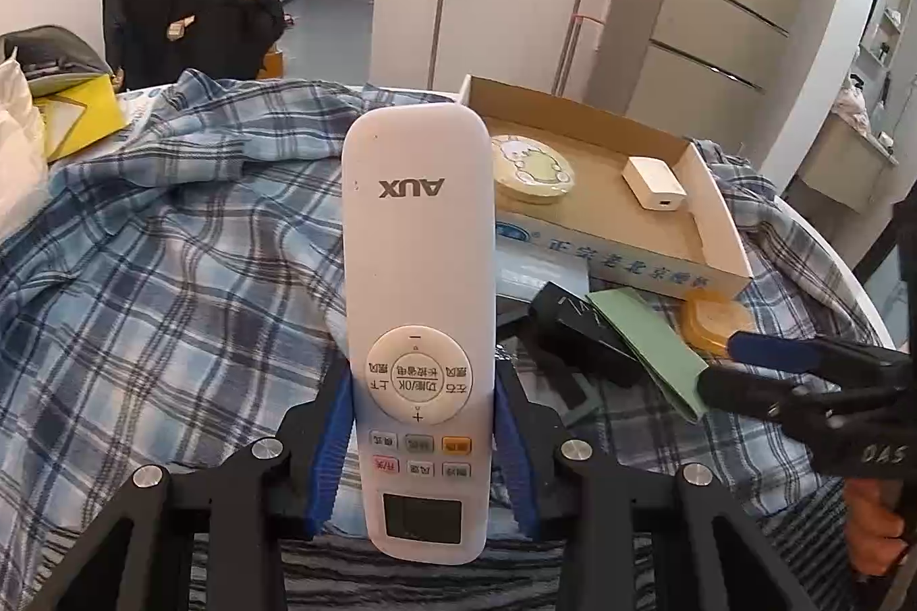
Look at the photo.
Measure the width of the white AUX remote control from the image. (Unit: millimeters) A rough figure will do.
About 38 millimetres.
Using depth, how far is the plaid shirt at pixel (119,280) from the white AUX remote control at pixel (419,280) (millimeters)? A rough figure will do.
About 223 millimetres.
